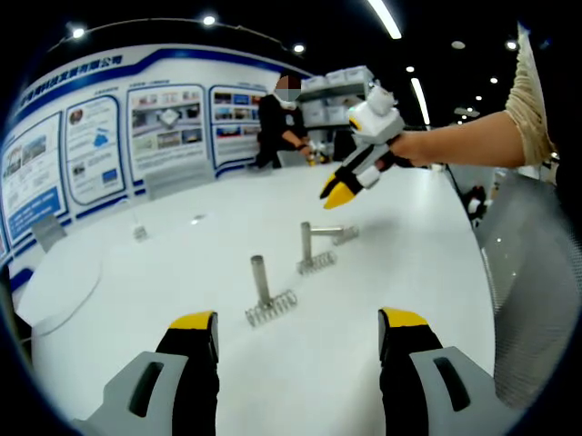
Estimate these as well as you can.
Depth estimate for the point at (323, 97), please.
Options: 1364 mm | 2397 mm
2397 mm
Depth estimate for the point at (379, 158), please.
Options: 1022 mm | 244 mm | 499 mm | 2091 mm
244 mm
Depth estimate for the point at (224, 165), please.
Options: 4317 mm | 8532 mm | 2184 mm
2184 mm
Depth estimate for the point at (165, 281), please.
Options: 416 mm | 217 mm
217 mm
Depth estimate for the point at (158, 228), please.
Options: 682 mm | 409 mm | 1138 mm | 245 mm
409 mm
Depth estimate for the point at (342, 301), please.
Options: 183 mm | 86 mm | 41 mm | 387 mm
183 mm
